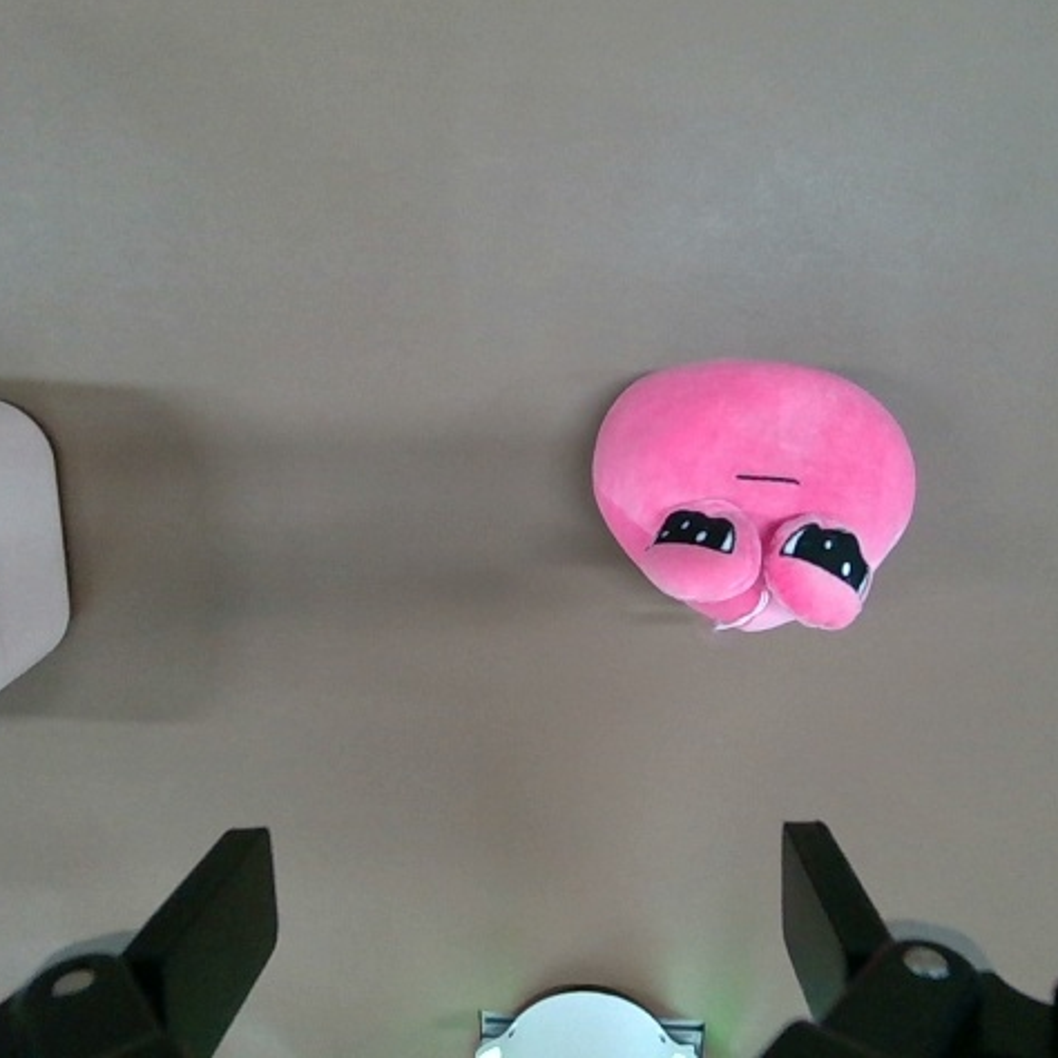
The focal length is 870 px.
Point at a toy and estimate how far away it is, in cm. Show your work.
Position in the image: (757, 465)
Edges: (594, 496), (914, 496)
Size in the image = 914 - 594 = 320 px
Real size ≈ 18.6 cm
Depth = focal length · real size / size in the image = 870 · 18.6 / 320 = 50.6 cm
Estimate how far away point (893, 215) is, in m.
0.555
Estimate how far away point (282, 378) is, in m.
0.598
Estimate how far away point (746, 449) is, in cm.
46.9
